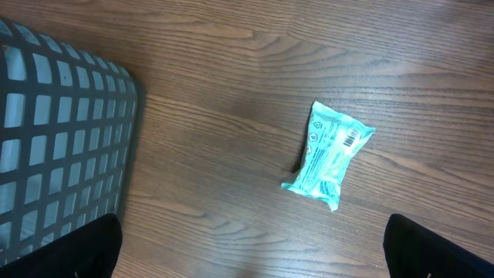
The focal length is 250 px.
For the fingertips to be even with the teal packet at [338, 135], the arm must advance 0.225m.
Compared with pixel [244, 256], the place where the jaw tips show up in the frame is higher.
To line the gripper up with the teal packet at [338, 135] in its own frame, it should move 0.118m to the right and 0.066m down.
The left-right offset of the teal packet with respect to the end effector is 0.118m to the right.
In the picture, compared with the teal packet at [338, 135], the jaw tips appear lower.
